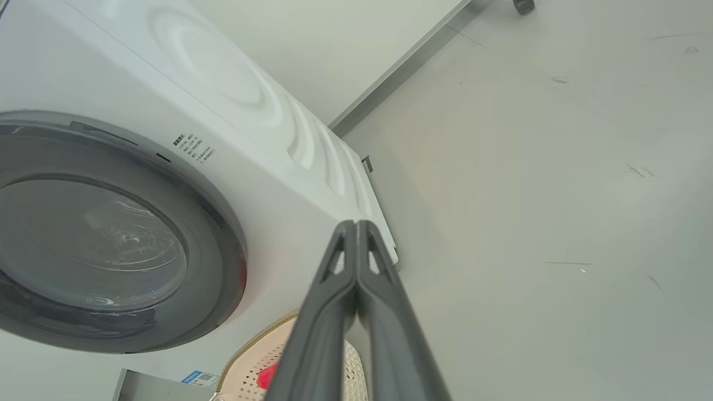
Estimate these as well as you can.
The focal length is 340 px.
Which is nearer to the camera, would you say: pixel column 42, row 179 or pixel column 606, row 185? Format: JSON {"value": "pixel column 42, row 179"}
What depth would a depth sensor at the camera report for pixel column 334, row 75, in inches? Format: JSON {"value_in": 43.3}
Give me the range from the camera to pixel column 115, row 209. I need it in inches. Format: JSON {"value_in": 19.5}
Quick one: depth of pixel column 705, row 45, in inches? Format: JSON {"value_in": 21.1}
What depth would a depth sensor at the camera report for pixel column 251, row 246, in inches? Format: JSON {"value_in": 22.9}
